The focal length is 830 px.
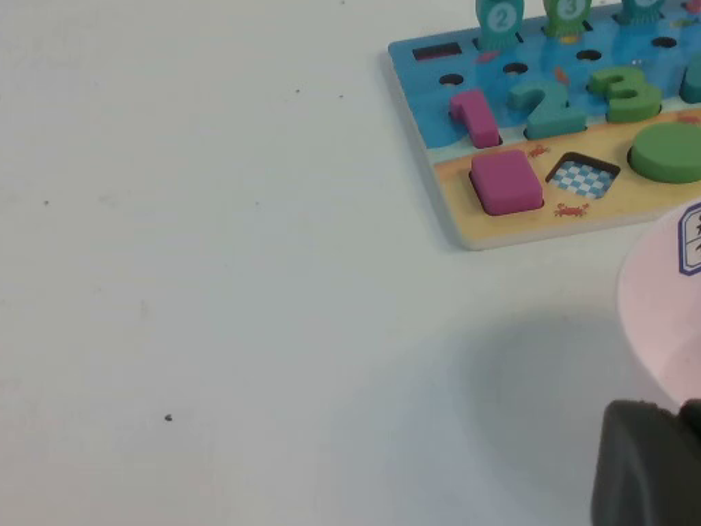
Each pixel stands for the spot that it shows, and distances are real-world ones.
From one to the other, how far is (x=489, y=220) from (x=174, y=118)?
0.637ft

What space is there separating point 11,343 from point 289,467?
133mm

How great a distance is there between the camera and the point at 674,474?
0.289 ft

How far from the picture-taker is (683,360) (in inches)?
11.05

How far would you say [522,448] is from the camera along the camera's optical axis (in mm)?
265

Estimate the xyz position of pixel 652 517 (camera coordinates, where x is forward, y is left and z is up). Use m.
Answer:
(0.084, -0.031, -0.026)

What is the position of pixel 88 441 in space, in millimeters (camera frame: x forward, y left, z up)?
(289, 91, -62)

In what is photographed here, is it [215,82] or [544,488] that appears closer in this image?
[544,488]

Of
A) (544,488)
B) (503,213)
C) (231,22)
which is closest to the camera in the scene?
(544,488)

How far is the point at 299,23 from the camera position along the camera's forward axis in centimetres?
52.6

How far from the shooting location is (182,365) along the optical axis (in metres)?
0.312

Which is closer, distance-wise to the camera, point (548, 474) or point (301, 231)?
point (548, 474)

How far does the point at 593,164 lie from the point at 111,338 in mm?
218

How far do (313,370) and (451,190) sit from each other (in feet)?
0.371

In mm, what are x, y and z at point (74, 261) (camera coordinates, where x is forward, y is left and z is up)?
(366, 121, 1)

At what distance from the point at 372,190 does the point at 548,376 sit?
13.4 cm

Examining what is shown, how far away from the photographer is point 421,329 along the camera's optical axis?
0.312 meters

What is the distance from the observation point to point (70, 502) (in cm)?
27.0

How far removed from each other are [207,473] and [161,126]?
9.03 inches

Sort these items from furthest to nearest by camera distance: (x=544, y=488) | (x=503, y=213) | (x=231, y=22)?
(x=231, y=22) > (x=503, y=213) > (x=544, y=488)

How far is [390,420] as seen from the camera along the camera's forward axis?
0.281 meters

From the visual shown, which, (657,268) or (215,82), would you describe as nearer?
(657,268)

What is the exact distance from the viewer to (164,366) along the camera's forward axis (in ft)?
1.025
